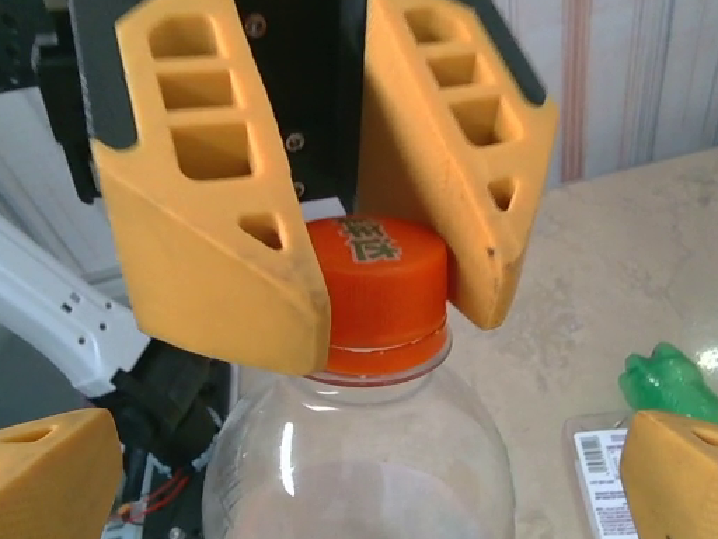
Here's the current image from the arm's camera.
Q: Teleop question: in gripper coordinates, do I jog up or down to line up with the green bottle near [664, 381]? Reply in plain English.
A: Go down.
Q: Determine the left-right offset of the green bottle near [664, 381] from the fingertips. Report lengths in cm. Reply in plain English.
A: Probably 23.5 cm right.
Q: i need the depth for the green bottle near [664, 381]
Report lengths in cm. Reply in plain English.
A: It's about 43.9 cm away.
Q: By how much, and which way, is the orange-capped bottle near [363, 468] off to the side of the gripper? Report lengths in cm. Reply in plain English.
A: It's 0.1 cm left.
